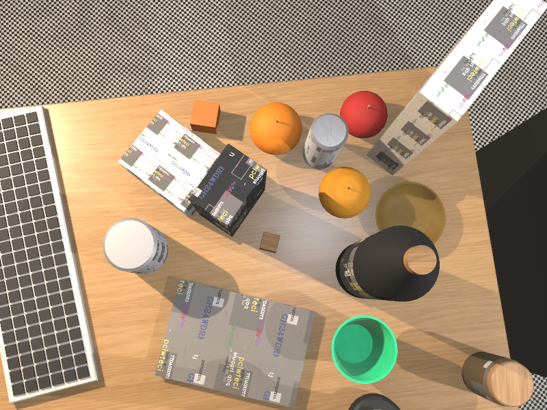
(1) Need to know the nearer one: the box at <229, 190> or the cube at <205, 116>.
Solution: Going with the box.
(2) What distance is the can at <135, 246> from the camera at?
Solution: It's about 76.9cm away.
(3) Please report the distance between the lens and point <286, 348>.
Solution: Approximately 84.9cm.
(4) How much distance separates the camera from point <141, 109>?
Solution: It's about 91.1cm away.
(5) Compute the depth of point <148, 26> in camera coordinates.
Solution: Its depth is about 185.1cm.
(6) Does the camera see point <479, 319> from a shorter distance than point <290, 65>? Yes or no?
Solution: Yes
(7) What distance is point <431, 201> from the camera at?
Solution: It's about 89.3cm away.
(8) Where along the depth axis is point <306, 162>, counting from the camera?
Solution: Maybe 89.6cm.
